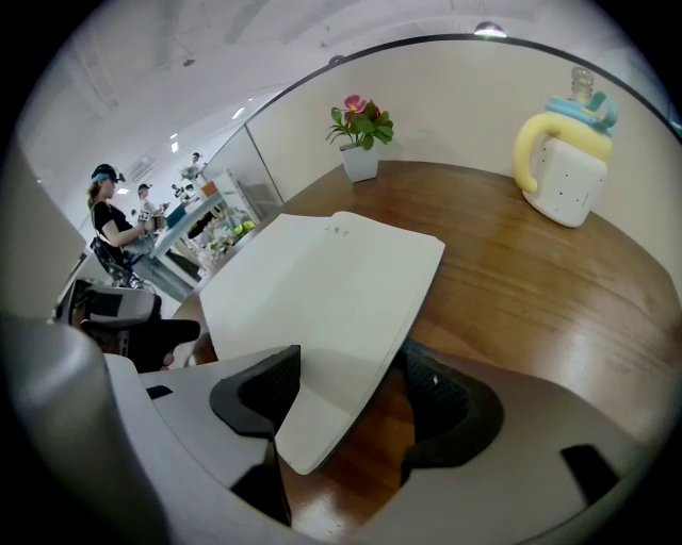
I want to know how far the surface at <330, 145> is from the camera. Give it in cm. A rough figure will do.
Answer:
40 cm
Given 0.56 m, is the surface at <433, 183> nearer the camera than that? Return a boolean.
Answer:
true
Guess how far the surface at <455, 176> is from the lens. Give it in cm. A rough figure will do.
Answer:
24 cm
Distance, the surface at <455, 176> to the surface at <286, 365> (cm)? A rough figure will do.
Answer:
36 cm
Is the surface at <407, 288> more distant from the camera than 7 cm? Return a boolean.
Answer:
true
